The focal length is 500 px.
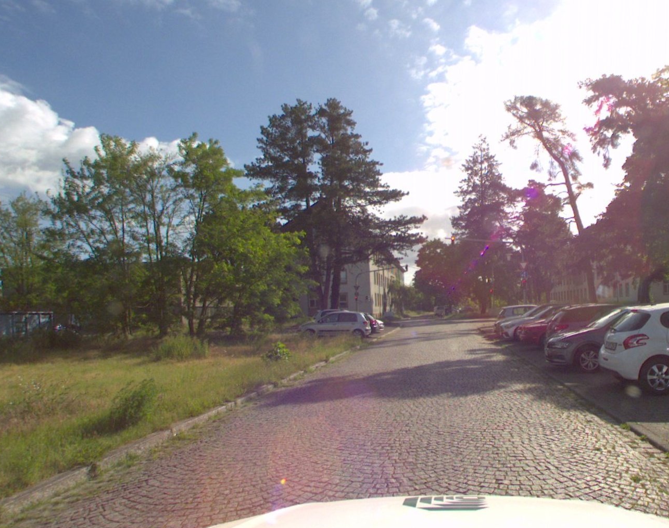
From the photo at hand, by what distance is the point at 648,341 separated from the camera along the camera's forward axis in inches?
288

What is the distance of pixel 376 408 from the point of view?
298 inches

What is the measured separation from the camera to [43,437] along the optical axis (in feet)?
22.0

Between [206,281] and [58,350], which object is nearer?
[58,350]

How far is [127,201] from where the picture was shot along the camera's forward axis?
28749 mm

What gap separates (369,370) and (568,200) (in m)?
34.4

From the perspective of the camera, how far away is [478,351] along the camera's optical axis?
53.8 feet

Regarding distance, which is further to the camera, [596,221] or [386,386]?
[596,221]

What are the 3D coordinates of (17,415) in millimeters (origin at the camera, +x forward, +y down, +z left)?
(7592, 2027, 4078)

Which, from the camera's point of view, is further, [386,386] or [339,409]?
[386,386]

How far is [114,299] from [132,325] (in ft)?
12.6

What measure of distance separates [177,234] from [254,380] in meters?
19.9

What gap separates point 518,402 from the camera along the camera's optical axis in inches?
288

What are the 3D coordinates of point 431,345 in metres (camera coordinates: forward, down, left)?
(20.03, 3.24, -4.02)

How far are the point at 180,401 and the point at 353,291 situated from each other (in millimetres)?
67707

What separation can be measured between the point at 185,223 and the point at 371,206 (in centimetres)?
2523

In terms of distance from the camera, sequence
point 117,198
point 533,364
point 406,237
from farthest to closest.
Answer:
point 406,237, point 117,198, point 533,364

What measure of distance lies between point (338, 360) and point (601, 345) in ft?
30.9

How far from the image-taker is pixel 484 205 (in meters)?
63.6

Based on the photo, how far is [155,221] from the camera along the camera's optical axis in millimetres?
26249

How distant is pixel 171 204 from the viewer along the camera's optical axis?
84.0 ft

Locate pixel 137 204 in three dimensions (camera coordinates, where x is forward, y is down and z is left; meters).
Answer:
(29.88, -3.00, 10.00)

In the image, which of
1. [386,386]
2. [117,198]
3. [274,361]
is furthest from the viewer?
[117,198]
